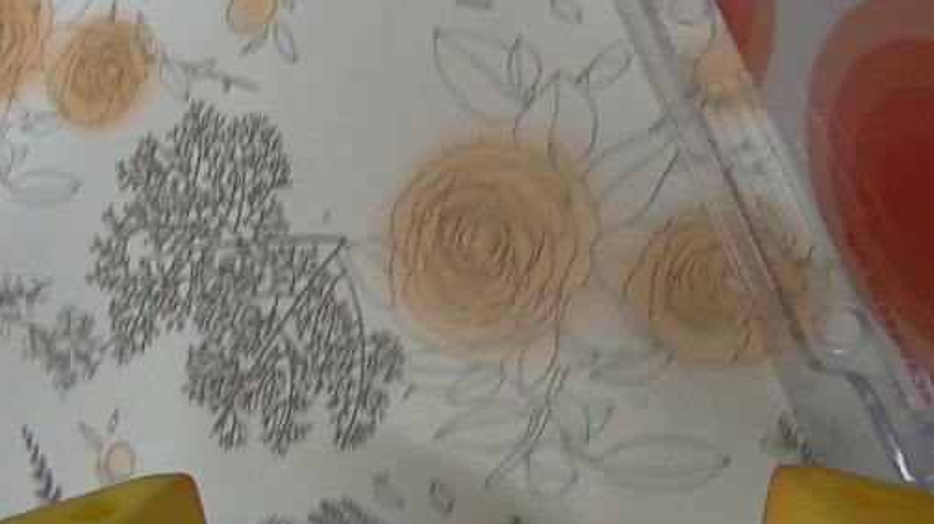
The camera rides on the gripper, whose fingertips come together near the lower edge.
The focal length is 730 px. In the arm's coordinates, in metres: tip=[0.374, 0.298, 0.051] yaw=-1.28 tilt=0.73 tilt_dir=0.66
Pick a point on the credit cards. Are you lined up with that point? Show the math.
Credit cards: at (925, 178)
Going straight down, the gripper lands at: (544, 478)
Gap right in the image ≈ 0.058 m
Gap up in the image ≈ 0.039 m
Image right, in the arm's axes = (cos(yaw), sin(yaw)) = (cos(-1.28), sin(-1.28)) = (0.287, -0.958)
Image up, in the arm's axes = (-sin(yaw), cos(yaw)) = (0.958, 0.287)
Move = gap right * image right + gap up * image up = 0.058 * (0.287, -0.958) + 0.039 * (0.958, 0.287) = (0.054, -0.044) m
Goal = tip + move = (0.374, 0.298) + (0.054, -0.044) = (0.428, 0.254) m
Length of the move = sqrt(0.054^2 + (-0.044)^2) = 0.070 m
Lined up (within 0.02 m)? 0.070 >= 0.02, so no
